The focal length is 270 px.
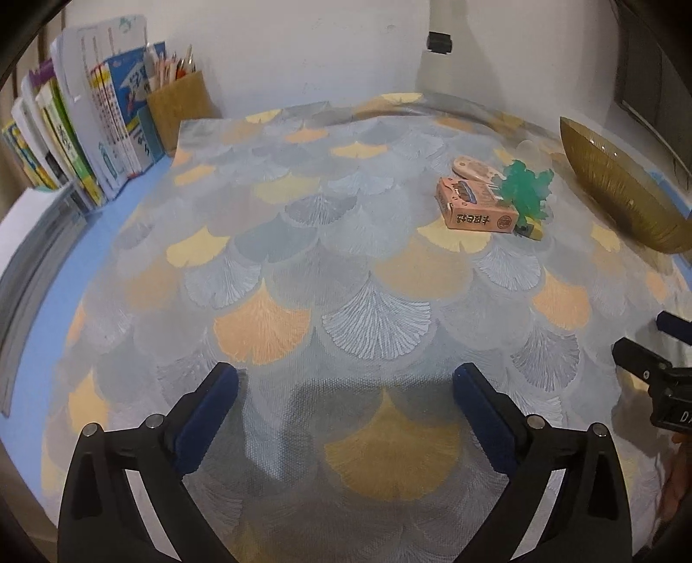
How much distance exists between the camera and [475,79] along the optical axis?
0.951ft

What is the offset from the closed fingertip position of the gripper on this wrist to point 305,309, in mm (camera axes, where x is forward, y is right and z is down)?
(7, -19, -24)

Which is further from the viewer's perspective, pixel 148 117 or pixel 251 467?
pixel 148 117

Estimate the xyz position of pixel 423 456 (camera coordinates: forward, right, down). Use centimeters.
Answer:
(9.1, 3.3, 6.9)

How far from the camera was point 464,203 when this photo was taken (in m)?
0.161

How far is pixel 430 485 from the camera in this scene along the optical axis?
0.083 metres

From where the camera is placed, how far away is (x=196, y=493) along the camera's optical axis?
7.9 cm

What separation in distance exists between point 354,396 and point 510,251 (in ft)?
0.465

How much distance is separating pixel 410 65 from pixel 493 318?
39.4 centimetres

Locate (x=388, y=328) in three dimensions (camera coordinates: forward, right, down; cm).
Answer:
(13.0, 2.3, 1.9)

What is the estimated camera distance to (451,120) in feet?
0.891

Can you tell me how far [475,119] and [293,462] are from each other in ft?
1.346

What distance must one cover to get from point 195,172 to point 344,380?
28.7 cm

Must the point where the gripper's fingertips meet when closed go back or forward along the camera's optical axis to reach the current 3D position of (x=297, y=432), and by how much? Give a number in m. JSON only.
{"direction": "back", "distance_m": 0.030}

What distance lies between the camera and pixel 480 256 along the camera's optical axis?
0.157 m

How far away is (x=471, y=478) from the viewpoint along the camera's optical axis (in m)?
0.082

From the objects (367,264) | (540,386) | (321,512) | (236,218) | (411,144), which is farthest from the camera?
(411,144)

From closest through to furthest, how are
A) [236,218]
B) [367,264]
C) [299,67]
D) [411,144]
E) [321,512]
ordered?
1. [321,512]
2. [367,264]
3. [236,218]
4. [411,144]
5. [299,67]

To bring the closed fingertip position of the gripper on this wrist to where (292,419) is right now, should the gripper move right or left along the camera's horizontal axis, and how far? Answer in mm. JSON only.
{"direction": "left", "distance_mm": 22}

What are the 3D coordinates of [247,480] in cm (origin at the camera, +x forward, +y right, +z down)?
(8.7, -4.0, 8.1)

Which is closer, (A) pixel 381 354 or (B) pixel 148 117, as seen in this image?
(A) pixel 381 354

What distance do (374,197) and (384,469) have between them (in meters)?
0.179

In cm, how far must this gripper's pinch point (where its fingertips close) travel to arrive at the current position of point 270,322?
4.1

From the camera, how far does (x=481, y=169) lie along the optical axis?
21.0cm

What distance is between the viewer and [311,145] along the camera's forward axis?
0.265 metres

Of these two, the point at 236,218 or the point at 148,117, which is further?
the point at 148,117

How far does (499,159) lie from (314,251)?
0.240 m
